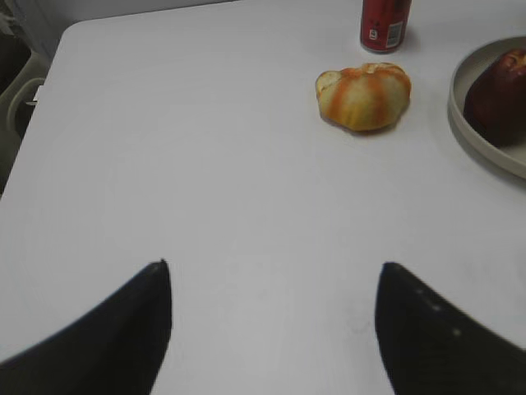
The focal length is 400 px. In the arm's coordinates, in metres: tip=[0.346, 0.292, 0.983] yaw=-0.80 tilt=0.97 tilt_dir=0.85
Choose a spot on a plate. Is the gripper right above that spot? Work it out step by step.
Plate: at (510, 158)
Where the gripper would land: (297, 389)
Offset right in the image ≈ 0.193 m
Offset up in the image ≈ 0.178 m
Image right, in the arm's axes = (cos(yaw), sin(yaw)) = (cos(-0.80), sin(-0.80)) = (0.697, -0.717)
Image up, in the arm's axes = (-sin(yaw), cos(yaw)) = (0.717, 0.697)
Move = offset right × image right + offset up × image up = 0.193 × (0.697, -0.717) + 0.178 × (0.717, 0.697) = (0.262, -0.014) m
Target = tip + move = (0.346, 0.292) + (0.262, -0.014) = (0.608, 0.278) m
Length of the move = √(0.262² + (-0.014)²) = 0.262 m
Lined up (within 0.02 m)? 0.262 ≥ 0.02, so no
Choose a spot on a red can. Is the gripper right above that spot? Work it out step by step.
Red can: at (384, 16)
Where the gripper would land: (297, 389)
Offset right in the image ≈ 0.115 m
Offset up in the image ≈ 0.379 m
Image right, in the arm's axes = (cos(yaw), sin(yaw)) = (cos(-0.80), sin(-0.80)) = (0.697, -0.717)
Image up, in the arm's axes = (-sin(yaw), cos(yaw)) = (0.717, 0.697)
Move = offset right × image right + offset up × image up = 0.115 × (0.697, -0.717) + 0.379 × (0.717, 0.697) = (0.352, 0.182) m
Target = tip + move = (0.346, 0.292) + (0.352, 0.182) = (0.698, 0.474) m
Length of the move = √(0.352² + 0.182²) = 0.396 m
Lined up (within 0.02 m)? 0.396 ≥ 0.02, so no
